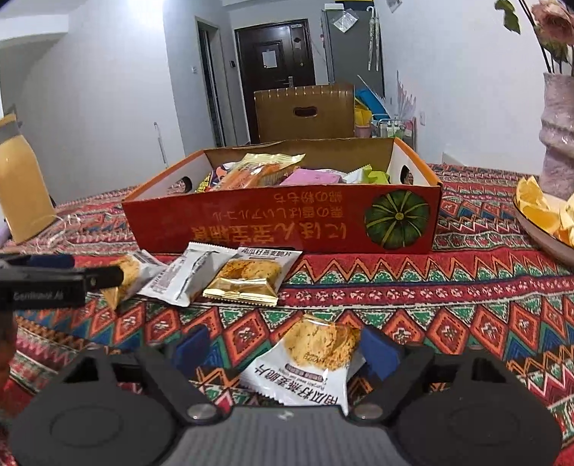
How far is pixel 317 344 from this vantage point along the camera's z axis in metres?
0.154

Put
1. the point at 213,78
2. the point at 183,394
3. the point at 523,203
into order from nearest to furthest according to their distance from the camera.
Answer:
the point at 183,394, the point at 523,203, the point at 213,78

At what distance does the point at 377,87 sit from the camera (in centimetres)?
247.5

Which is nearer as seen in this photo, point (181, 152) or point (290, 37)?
point (181, 152)

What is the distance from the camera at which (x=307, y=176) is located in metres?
0.336

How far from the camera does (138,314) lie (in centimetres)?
21.5

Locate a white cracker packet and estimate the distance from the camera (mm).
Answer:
(308, 362), 145 mm

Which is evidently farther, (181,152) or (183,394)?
(181,152)

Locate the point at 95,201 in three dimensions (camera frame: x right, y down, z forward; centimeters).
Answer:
(-46.8, -9.1, 57.8)

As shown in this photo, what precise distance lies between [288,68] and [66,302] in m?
4.657

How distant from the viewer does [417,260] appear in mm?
239

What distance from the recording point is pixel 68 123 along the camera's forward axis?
2.456m

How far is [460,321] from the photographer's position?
0.169 metres

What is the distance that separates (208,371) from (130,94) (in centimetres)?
302.9

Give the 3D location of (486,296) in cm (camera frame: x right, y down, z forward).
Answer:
(16.3, 4.7, 18.5)

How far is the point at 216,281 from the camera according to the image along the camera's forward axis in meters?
0.224

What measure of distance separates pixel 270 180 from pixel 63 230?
1.452ft

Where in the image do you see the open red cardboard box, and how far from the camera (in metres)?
[286, 223], 0.255 metres

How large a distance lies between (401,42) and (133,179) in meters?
2.870
